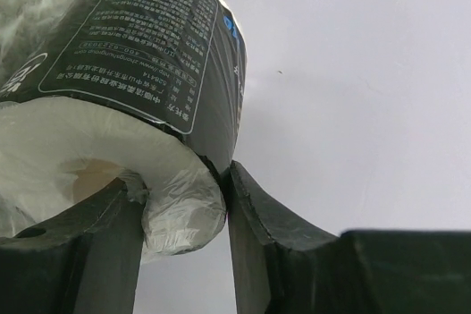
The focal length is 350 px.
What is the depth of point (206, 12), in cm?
14.9
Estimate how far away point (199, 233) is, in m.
0.134
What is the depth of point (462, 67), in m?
0.176
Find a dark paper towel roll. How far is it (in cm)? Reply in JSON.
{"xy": [143, 59], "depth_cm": 11.6}
